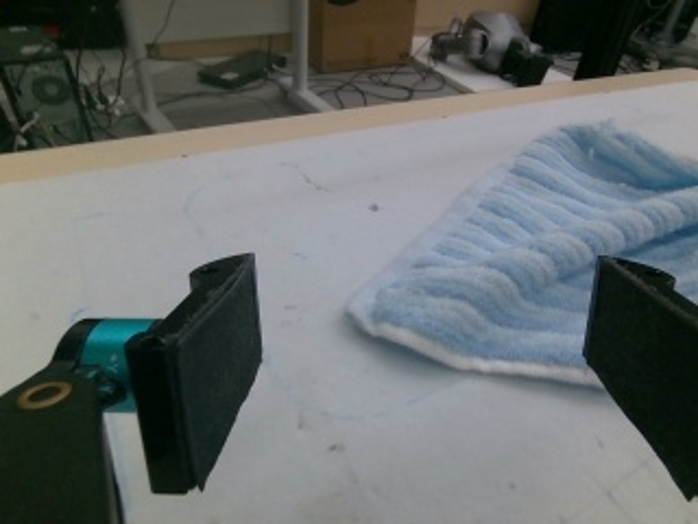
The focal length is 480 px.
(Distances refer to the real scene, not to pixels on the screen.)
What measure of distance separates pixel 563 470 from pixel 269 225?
6.72 inches

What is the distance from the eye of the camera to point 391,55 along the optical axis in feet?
7.799

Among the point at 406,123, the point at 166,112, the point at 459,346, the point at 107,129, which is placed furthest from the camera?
the point at 166,112

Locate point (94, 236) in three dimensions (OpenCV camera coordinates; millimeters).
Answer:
(-121, -12, 232)

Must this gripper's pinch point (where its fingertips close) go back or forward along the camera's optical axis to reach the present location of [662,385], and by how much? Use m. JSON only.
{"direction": "back", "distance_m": 0.038}

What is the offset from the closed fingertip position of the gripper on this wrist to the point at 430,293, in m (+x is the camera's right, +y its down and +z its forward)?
(0.020, 0.007, 0.096)

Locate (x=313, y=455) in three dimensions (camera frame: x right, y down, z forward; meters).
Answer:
(-0.011, 0.062, 0.153)

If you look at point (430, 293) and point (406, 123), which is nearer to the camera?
point (430, 293)

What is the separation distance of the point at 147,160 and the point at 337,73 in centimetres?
218.3

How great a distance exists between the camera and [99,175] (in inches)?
10.79

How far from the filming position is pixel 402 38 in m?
2.340

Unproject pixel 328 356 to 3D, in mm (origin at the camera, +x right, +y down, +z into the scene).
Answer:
(-8, 37, 185)

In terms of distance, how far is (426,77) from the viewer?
2.340m

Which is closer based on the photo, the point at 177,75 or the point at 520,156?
the point at 520,156

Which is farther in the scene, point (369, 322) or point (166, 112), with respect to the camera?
point (166, 112)

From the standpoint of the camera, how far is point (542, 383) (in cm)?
17.9

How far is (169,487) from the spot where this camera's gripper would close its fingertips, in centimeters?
6.5

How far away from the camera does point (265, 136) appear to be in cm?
32.9

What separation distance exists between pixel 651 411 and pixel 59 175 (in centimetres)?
29.9

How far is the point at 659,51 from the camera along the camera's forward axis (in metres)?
2.776

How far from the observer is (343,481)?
0.483ft

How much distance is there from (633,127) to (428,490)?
0.376m

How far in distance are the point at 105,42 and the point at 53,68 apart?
3.202 feet

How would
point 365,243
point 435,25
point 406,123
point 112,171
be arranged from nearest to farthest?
point 365,243
point 112,171
point 406,123
point 435,25

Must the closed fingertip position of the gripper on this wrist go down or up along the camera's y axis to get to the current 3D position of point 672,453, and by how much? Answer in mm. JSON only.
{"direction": "down", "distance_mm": 23}

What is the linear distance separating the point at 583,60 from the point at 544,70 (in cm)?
99.4

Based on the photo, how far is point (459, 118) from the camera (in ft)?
1.227
